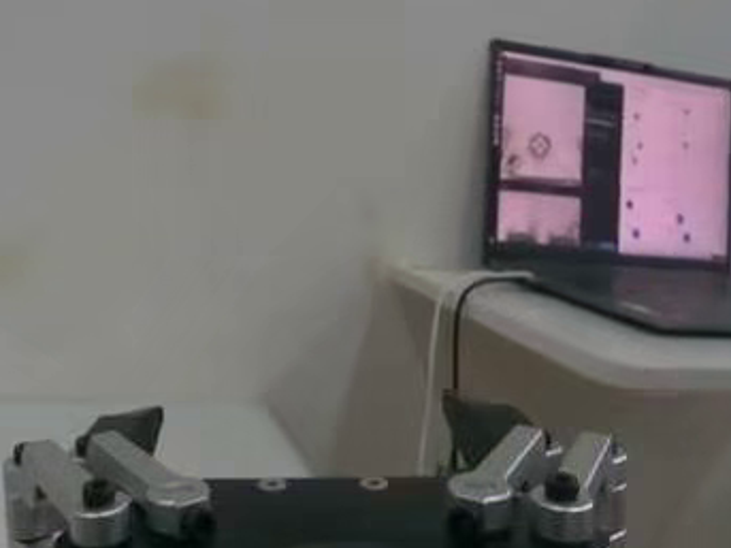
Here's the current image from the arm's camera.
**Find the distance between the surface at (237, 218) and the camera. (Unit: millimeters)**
728 millimeters

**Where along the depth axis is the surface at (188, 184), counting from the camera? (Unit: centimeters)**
70.1 centimeters

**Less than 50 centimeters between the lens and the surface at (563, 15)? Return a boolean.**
false

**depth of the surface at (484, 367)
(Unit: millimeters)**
854 millimeters

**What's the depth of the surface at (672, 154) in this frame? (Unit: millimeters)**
903 millimeters

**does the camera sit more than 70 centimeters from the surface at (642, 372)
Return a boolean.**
false

